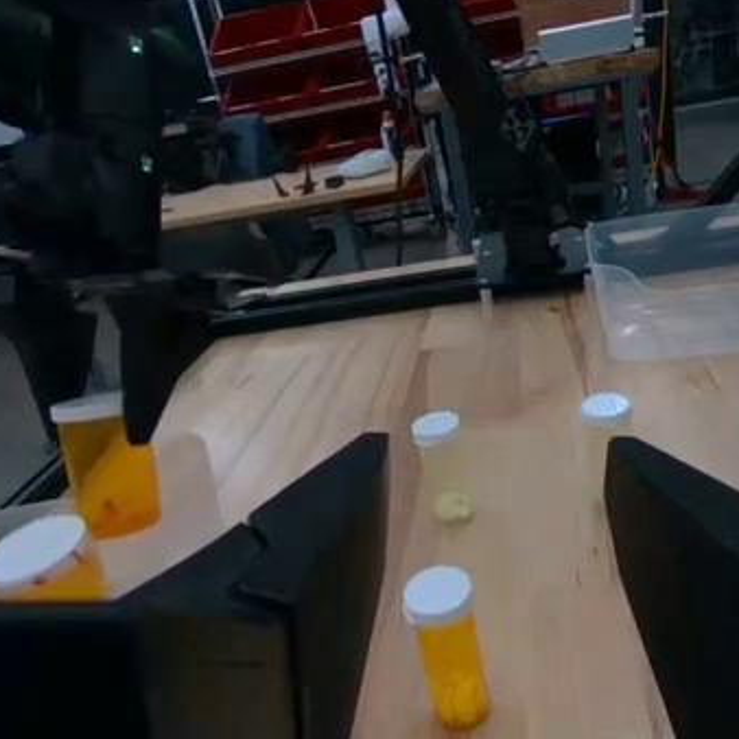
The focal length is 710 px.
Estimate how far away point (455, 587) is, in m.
0.267
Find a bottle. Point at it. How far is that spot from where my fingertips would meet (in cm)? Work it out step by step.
Where the fingertips would meet: at (513, 475), depth ≈ 11.0 cm
Bottle: at (438, 611), depth ≈ 25.7 cm
Ahead = object depth - fingertip depth = 25.7 - 11.0 = 14.7 cm
Right of the fingertips ≈ -1.3 cm
Down from the fingertips ≈ 7.5 cm
Total distance = sqrt(ahead^2 + right^2 + down^2) = sqrt(14.7^2 + (-1.3)^2 + 7.5^2) = 16.6 cm
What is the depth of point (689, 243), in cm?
68.6
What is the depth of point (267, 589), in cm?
6.1
